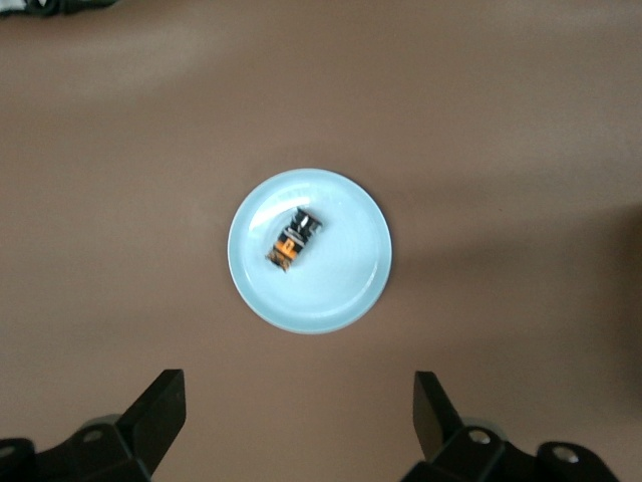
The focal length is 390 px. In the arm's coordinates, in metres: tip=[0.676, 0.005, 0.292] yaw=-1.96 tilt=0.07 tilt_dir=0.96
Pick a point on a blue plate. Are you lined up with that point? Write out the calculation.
Blue plate: pixel (337, 276)
Spot straight below the gripper: (333, 280)
Gap right in the image ≈ 0.006 m
Gap up in the image ≈ 0.005 m
Image right, in the arm's axes = (cos(yaw), sin(yaw)) = (cos(-1.96), sin(-1.96)) = (-0.379, -0.925)
Image up, in the arm's axes = (-sin(yaw), cos(yaw)) = (0.925, -0.379)
Move = gap right × image right + gap up × image up = 0.006 × (-0.379, -0.925) + 0.005 × (0.925, -0.379) = (0.002, -0.007) m
Target = tip + move = (0.676, 0.005) + (0.002, -0.007) = (0.678, -0.002) m
Distance to move = √(0.002² + (-0.007)²) = 0.007 m
Lined up (within 0.02 m)? 0.007 < 0.02, so yes
